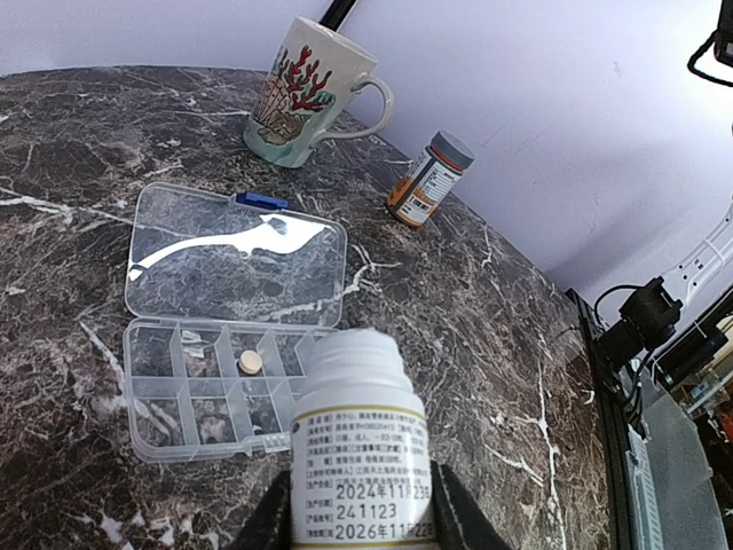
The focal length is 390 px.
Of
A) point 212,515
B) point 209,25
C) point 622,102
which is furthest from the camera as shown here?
point 622,102

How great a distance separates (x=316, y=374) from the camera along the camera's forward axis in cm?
9.3

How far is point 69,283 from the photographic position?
165 millimetres

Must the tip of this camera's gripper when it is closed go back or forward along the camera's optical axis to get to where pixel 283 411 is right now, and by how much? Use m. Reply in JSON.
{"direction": "forward", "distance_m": 0.096}

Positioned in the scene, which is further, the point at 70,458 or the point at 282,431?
the point at 282,431

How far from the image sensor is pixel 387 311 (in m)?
0.31

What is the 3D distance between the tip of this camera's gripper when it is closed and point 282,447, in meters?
0.10

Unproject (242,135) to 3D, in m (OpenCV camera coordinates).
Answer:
(-0.122, -0.149, 0.387)

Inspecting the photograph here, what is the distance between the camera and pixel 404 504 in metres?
0.07

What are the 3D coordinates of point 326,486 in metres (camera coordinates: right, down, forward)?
(-0.006, 0.042, 0.071)

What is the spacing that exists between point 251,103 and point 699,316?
0.95 m

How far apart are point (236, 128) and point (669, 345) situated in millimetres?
931

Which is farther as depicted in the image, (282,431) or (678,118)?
(678,118)

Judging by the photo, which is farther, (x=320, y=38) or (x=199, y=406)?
(x=320, y=38)

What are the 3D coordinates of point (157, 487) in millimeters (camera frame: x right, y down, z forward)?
(-81, 86, 130)

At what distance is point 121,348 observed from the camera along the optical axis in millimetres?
163

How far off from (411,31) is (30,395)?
0.79 metres

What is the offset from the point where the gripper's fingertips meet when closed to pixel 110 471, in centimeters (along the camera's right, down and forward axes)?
(-10.1, 2.4, 3.0)

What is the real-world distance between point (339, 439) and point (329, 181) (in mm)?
372

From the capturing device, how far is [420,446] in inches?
3.19

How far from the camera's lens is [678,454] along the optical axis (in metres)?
0.48

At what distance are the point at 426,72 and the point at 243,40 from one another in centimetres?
34.6

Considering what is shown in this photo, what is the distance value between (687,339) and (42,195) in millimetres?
1044

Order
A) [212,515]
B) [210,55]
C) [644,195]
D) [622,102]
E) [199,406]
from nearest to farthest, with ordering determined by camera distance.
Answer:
[212,515]
[199,406]
[210,55]
[622,102]
[644,195]

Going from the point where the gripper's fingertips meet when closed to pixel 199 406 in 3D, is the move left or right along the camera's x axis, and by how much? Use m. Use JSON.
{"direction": "left", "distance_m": 0.076}

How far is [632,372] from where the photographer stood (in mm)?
535

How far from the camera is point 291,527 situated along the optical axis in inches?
2.78
